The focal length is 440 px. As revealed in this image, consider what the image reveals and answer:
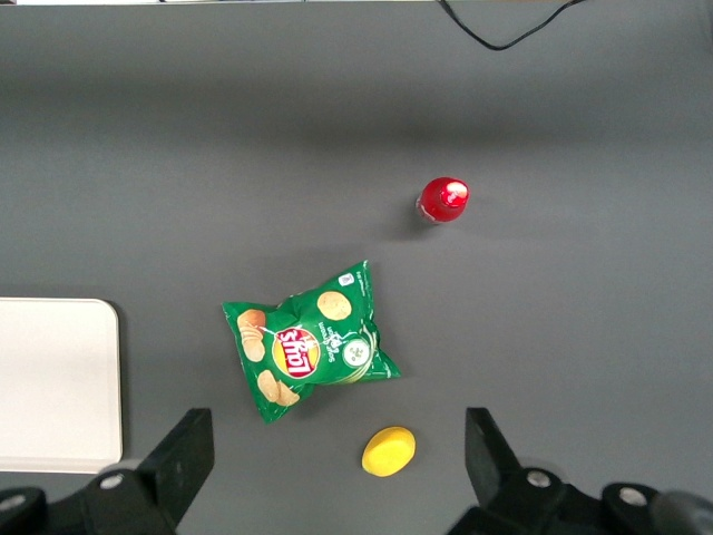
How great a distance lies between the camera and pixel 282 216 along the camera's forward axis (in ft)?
1.944

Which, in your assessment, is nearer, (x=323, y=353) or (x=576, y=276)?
(x=323, y=353)

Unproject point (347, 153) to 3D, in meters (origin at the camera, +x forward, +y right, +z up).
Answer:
(0.587, -0.022, 0.148)

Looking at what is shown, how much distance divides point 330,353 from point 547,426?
334 millimetres

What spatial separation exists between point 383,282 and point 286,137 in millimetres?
232

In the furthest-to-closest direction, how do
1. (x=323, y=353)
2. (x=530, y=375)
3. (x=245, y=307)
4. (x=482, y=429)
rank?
(x=530, y=375), (x=245, y=307), (x=323, y=353), (x=482, y=429)

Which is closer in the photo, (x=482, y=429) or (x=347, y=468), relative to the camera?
(x=482, y=429)

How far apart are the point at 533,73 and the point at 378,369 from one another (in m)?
0.436

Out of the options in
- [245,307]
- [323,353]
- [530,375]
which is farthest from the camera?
[530,375]

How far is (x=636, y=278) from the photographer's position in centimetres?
60.7

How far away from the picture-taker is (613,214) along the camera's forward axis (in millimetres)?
600

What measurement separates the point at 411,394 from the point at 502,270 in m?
0.212

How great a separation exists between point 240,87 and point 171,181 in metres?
0.153

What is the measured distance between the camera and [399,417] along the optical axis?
0.616 meters

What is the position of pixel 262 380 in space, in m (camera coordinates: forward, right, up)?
(0.552, -0.126, -0.145)

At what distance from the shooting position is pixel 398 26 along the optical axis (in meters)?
0.573

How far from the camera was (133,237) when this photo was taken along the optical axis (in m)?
0.590

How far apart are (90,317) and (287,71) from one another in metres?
0.416

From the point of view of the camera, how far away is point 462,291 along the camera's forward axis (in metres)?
0.603

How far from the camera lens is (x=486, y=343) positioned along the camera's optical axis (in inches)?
24.00

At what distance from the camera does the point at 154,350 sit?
0.604 m

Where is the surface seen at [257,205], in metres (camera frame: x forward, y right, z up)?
(0.590, -0.141, 0.078)

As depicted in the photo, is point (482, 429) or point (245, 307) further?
point (245, 307)
